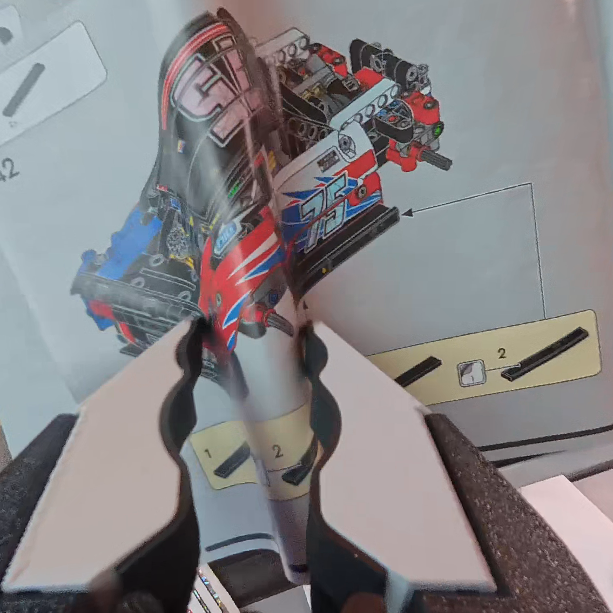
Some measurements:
d_depth(the surface at (214, 600), the open instruction booklet at (445, 19)):
4.3 inches
estimated 3D distance, the surface at (307, 9) to the open instruction booklet at (445, 19):
1.7 inches
the surface at (189, 341) or the surface at (595, 131) farther away:
the surface at (595, 131)
line length the surface at (595, 131) to the surface at (189, 341):
6.2 inches
depth of the surface at (307, 9):
6.1 inches
